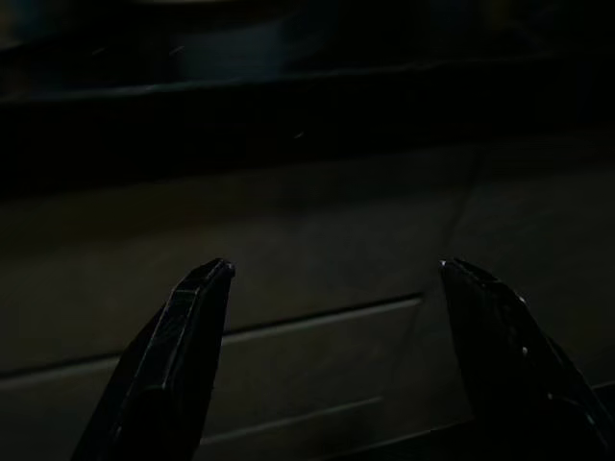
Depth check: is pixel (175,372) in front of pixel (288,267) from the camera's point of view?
yep
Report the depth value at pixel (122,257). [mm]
249 millimeters
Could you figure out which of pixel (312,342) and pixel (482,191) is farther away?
pixel (312,342)
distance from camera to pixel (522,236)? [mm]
338 millimeters
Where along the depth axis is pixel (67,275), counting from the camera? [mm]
249 millimeters
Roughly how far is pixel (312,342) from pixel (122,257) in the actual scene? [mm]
190 millimeters
